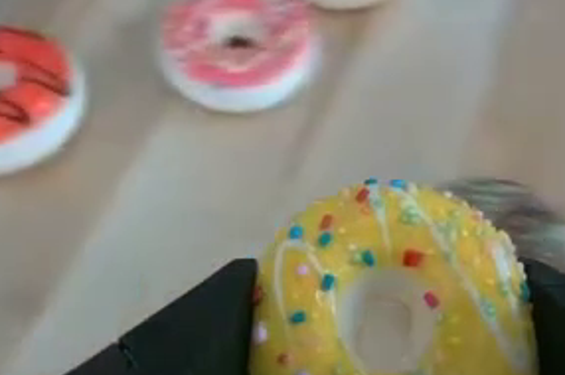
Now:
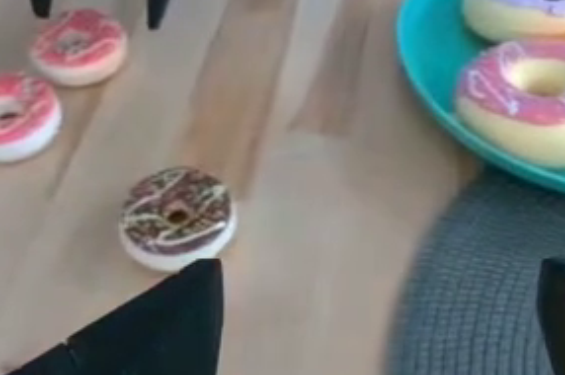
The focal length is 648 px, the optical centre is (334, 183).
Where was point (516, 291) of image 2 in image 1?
out of view
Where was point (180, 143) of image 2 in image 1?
[480, 126]
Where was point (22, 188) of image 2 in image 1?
[251, 159]
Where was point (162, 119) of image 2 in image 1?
[453, 83]
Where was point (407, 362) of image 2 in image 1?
out of view
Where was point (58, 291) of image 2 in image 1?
hidden
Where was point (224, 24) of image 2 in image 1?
out of view
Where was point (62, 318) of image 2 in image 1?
out of view
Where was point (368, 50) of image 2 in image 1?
out of view
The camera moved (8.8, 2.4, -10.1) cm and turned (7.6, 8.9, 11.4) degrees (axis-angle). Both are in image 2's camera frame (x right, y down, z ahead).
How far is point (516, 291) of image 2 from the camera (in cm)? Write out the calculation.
Same point in image 1: out of view, so can't triangulate
Estimated depth ~ 27.8 cm
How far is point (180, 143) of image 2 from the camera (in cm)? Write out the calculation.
Same point in image 1: (480, 126)
Lens distortion: small
Without the rotation = (480, 126) rotated by (-7.6, -8.9, -11.4) degrees = (372, 195)
Disparity in x = 372 - 180 = 192 px
Pixels from centre = 372 - 334 = 38 px
Depth = (focal length * move right - pixels from centre * move ahead) / disparity = (648 * 8.8 - 38 * (-10.1)) / 192 = (5702.4 - (-383.8)) / 192 = 6086.2 / 192 = 31.7 cm
